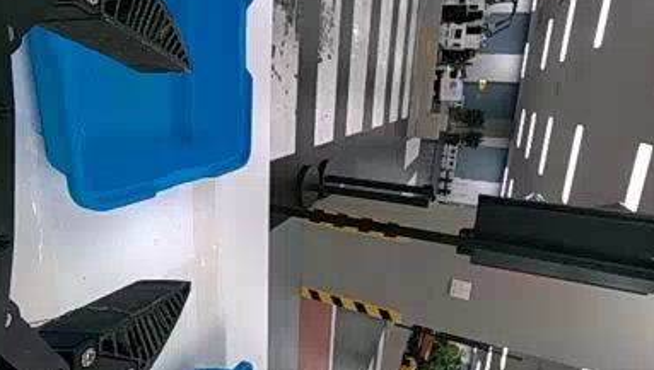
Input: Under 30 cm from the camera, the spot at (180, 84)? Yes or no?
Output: no
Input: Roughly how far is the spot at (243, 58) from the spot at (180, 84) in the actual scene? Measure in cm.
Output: around 8.4 cm
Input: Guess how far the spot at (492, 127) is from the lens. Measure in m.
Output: around 10.841 m
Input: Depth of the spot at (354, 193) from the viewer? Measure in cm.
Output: around 258.5 cm
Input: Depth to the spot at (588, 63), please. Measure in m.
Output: around 5.554 m
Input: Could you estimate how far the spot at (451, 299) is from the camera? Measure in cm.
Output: around 250.2 cm
